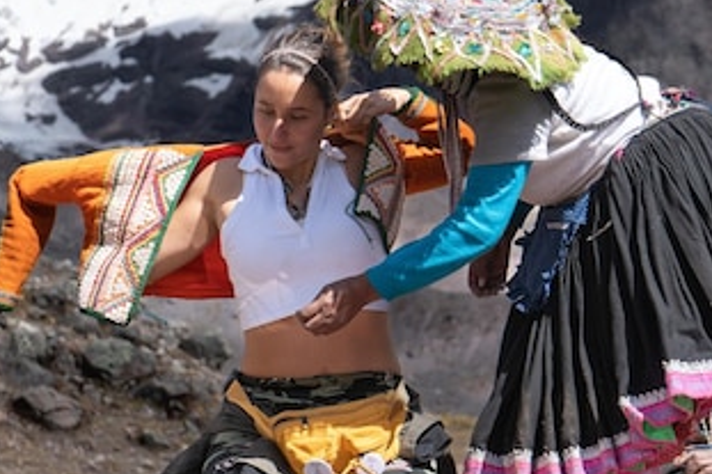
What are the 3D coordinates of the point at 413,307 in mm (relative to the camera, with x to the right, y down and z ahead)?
(1944, 2412, 58153)

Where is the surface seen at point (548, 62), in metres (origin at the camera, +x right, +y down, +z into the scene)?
(0.43, -0.39, 3.84)

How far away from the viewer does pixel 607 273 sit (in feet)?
13.1

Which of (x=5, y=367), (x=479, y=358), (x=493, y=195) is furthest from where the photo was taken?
(x=479, y=358)

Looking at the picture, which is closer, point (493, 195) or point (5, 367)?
point (493, 195)

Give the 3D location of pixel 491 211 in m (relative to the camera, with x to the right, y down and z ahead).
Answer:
(0.30, -0.06, 3.82)

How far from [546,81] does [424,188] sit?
76 centimetres

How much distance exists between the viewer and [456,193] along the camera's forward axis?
4.13 m

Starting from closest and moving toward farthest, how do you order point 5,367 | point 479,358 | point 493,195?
point 493,195 < point 5,367 < point 479,358

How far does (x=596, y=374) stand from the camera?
13.0 feet

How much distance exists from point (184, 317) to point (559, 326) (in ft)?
129

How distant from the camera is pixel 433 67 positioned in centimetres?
376

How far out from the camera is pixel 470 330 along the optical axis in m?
55.6

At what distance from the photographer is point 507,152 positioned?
388 centimetres

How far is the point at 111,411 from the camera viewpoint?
10.9 m

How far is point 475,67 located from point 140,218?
41.5 inches

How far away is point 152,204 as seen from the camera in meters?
4.37

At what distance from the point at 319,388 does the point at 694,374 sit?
944 millimetres

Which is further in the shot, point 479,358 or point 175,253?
point 479,358

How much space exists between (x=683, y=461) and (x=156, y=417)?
7.09 metres

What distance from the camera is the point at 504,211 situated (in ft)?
12.6

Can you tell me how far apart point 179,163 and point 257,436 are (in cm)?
74
